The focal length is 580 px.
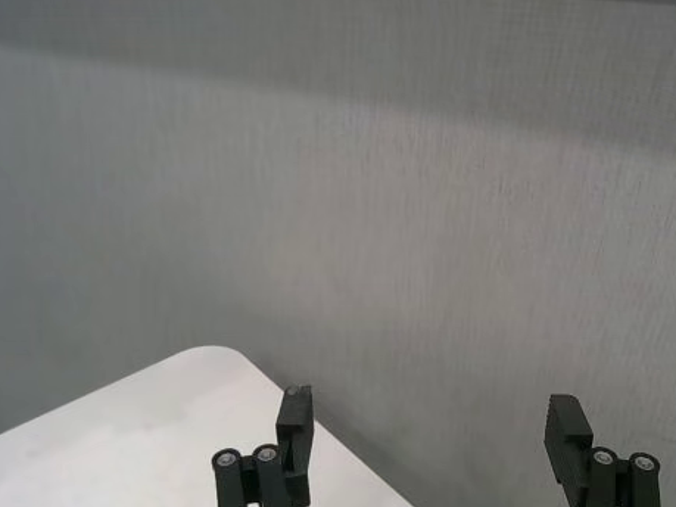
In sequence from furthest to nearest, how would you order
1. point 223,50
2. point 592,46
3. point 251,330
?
point 251,330, point 223,50, point 592,46

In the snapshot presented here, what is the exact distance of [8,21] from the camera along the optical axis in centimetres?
79.4

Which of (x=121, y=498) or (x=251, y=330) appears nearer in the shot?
(x=121, y=498)

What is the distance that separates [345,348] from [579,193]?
307 millimetres

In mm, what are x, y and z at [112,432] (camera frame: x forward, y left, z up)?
(535, 200, -160)

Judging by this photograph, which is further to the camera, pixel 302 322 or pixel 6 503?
pixel 302 322

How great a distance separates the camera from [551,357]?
1.519 feet

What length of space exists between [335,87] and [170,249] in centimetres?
35.1

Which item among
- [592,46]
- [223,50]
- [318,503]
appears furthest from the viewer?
[223,50]

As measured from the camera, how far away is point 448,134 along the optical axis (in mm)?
450

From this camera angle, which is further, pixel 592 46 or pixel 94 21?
pixel 94 21

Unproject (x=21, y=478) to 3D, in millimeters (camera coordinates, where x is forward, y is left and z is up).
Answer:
(494, 256, -183)

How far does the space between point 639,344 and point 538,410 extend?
118 mm

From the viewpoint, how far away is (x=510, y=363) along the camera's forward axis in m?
0.492

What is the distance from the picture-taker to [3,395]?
133.3 cm

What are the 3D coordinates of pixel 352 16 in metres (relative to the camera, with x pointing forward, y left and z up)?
(0.467, -0.013, 0.190)

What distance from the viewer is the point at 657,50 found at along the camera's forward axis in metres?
0.336

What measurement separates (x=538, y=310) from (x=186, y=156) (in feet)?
1.388

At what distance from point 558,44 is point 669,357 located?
235mm

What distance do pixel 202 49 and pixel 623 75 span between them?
1.330 ft

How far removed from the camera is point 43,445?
52.4 centimetres

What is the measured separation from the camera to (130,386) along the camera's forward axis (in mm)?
590

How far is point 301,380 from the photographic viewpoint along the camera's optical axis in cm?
68.6
